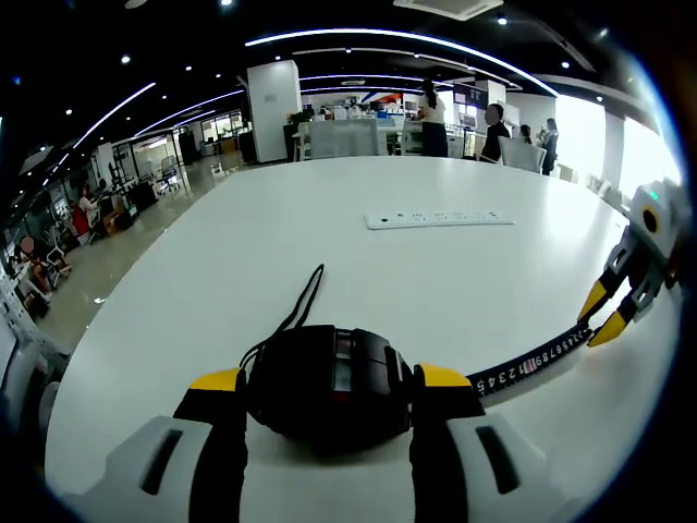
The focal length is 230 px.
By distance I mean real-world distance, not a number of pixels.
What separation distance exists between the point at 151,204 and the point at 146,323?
510.4 centimetres

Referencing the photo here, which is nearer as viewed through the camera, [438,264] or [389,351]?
[389,351]

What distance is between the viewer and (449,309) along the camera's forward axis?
0.204 metres

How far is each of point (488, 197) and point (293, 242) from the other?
465 mm

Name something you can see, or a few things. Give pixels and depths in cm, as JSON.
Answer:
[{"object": "black tape measure case", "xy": [327, 384], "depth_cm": 7.8}]

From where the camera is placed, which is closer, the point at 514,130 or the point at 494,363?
the point at 494,363

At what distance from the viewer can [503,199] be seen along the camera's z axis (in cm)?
44.6

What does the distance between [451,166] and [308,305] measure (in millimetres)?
766

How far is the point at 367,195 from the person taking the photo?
0.458 metres

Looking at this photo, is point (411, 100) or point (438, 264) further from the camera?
point (411, 100)

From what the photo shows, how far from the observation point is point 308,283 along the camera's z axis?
0.240m

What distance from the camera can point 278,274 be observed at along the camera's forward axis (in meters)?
0.266

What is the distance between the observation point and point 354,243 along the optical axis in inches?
12.15

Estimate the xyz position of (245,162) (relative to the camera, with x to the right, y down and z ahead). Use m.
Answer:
(-2.192, -2.382, 4.675)

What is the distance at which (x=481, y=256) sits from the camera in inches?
10.56

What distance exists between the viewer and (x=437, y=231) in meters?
0.326

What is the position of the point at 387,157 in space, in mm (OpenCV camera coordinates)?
(184, -414, 805)

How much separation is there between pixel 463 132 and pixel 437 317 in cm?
365.8
